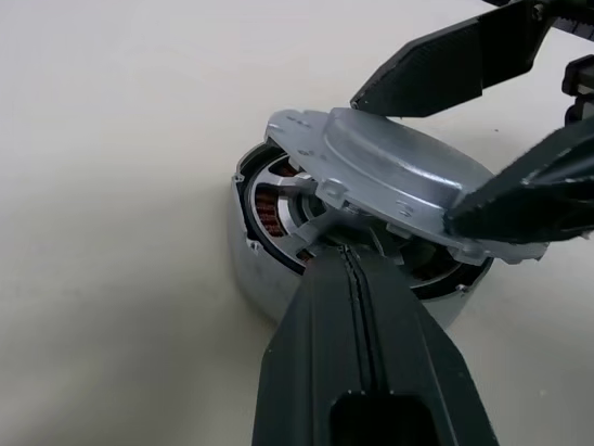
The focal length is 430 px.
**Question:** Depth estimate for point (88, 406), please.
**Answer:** 4.2 in

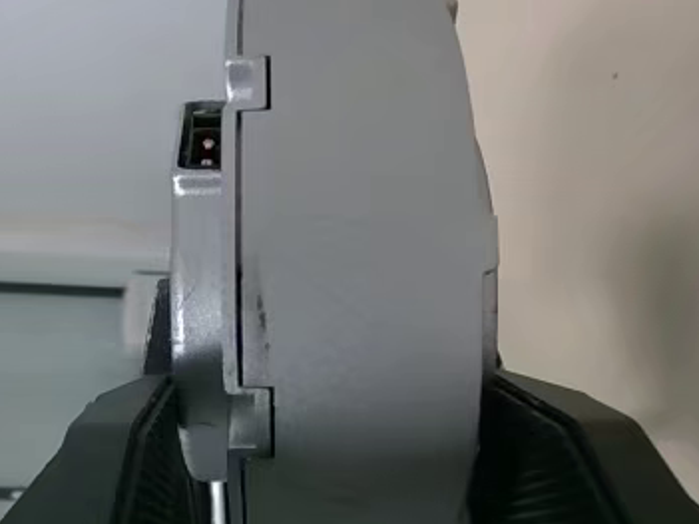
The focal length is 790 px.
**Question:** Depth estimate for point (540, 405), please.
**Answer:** 3.2 in

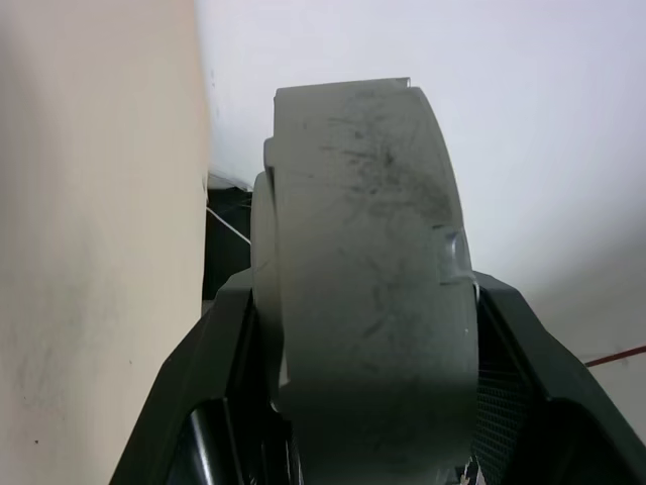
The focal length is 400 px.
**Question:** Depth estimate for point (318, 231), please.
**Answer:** 2.6 in

